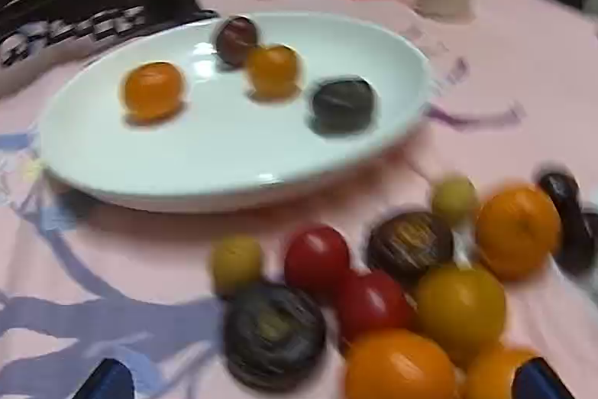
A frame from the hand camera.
Input: Does the left side of the frame lie nearer to the smooth orange fruit at (399, 375) than the right side does?
Output: No
Input: Reading the objects left to right like words in a sentence, does the dark fruit at (272, 323) come before or after the smooth orange fruit at (399, 375)?
Output: Before
